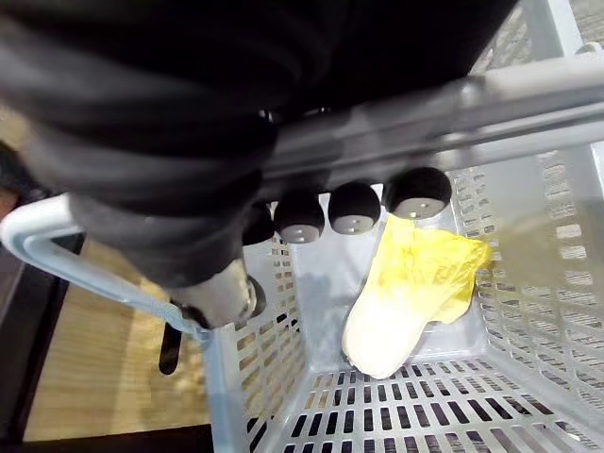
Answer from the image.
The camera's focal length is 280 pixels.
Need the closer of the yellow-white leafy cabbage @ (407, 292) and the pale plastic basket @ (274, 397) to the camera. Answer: pale plastic basket
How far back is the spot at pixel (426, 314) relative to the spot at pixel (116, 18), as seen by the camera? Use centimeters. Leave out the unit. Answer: 25.6
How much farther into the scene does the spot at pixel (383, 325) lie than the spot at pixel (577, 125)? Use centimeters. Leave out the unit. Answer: 22.8
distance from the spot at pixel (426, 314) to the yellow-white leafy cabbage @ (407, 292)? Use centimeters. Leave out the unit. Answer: 2.9
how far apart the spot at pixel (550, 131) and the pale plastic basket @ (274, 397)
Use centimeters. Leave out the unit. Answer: 25.9
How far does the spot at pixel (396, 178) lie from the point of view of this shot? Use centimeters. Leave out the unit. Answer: 9.1
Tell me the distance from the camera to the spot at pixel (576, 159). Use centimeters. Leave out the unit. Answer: 16.3
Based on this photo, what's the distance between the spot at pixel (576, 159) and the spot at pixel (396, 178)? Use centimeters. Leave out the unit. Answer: 15.2
